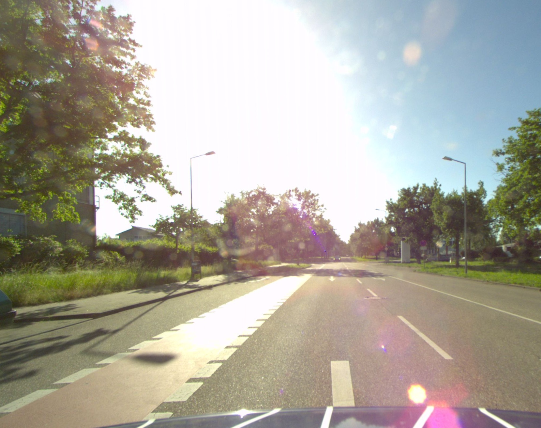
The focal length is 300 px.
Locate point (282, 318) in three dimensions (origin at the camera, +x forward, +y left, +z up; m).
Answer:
(7.82, -0.37, -2.82)

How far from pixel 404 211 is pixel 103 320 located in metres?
33.0

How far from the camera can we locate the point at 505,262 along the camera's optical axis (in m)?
28.9

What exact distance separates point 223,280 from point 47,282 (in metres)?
9.30

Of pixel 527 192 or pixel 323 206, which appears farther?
pixel 323 206

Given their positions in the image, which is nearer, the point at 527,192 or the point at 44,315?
the point at 44,315

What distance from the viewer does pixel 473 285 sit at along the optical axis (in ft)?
46.2

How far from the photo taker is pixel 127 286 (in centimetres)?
1556

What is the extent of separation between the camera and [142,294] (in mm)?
14354

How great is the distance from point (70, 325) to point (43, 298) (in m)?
3.76

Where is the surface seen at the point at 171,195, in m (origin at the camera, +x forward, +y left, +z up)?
(16.77, 4.78, 0.83)

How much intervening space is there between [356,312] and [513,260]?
3288 cm

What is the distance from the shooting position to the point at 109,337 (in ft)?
24.0

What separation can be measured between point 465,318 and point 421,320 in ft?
4.24

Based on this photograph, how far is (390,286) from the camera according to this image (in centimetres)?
1426

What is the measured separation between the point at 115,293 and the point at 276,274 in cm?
1465

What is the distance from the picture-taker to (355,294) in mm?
11618

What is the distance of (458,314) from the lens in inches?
277

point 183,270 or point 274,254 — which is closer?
point 183,270

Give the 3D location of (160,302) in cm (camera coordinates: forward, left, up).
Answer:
(1215, 407, -344)

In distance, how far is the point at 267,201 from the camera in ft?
147

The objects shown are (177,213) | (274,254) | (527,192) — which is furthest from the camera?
(274,254)

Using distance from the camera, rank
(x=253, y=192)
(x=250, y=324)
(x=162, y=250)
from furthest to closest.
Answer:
(x=253, y=192)
(x=162, y=250)
(x=250, y=324)
